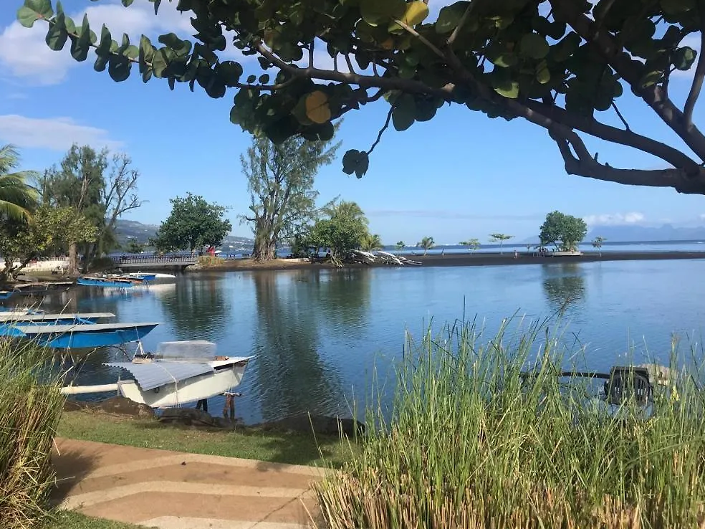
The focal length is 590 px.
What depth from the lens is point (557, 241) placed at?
7532 centimetres

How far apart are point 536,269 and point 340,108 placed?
4952 cm

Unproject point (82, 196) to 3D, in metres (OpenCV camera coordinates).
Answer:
(-22.72, -5.69, 49.05)

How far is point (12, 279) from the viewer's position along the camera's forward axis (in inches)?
1411

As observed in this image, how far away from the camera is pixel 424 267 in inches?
2280

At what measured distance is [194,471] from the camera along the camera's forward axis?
4.91 meters

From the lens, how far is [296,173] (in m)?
54.2

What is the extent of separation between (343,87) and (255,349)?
14.9 meters

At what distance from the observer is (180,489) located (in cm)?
442

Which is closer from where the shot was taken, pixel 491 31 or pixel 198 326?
pixel 491 31

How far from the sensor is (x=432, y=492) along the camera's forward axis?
2.06m

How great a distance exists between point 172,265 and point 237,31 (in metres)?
51.0

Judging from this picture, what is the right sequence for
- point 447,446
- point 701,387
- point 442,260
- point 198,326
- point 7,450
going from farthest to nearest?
point 442,260, point 198,326, point 7,450, point 701,387, point 447,446

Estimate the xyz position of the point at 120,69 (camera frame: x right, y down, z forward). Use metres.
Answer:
(-1.18, -0.99, 2.96)

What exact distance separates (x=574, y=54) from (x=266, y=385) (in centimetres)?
1119

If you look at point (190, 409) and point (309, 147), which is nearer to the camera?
point (190, 409)

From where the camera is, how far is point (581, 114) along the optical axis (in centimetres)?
252

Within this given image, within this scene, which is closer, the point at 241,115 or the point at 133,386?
the point at 241,115

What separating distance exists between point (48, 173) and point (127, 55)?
54.1 meters

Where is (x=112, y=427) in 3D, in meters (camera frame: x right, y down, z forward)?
(-2.88, 1.95, 6.99)

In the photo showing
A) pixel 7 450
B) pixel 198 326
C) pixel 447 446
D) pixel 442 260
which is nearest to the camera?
pixel 447 446

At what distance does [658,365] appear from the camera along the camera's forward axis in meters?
2.77

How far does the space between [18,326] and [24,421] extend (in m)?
9.77
